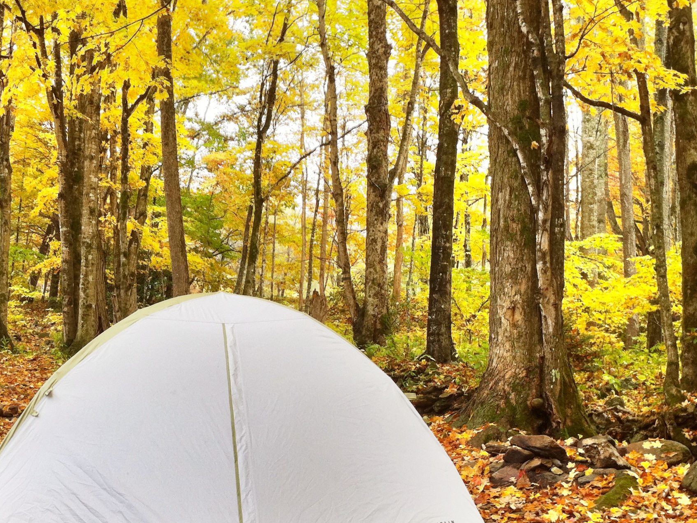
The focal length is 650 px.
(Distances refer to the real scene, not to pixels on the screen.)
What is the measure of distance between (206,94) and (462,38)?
8100 mm

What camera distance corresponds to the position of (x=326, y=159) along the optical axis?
20.9m

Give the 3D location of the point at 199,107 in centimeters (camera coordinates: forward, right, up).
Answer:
(2249, -518, 528)

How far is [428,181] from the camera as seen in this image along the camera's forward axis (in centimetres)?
2307

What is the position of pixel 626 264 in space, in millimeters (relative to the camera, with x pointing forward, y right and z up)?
(13838, 5742, -91)

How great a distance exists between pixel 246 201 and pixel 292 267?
25.0 ft

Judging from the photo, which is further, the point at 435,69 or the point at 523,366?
the point at 435,69

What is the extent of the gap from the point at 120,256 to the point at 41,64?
4.19 m

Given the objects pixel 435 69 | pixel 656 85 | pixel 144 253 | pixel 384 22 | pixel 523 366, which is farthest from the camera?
pixel 144 253

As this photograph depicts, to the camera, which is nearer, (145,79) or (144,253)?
(145,79)

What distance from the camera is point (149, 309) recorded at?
4.82 meters

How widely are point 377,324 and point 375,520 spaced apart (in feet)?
25.2

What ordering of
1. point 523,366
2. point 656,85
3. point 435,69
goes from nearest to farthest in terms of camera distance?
point 523,366
point 656,85
point 435,69

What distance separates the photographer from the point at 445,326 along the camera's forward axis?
10149 millimetres

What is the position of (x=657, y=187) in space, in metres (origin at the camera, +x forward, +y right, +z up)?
(7.76, 3.53, 0.83)

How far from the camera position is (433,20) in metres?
14.6

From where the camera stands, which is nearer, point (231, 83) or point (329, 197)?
point (231, 83)

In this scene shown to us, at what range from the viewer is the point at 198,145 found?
2441cm

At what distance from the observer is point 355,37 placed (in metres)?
17.1

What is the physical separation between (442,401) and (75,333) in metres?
8.14

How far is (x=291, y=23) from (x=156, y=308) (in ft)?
46.0

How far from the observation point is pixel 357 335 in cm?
1172

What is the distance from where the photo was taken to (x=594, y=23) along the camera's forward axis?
28.1ft
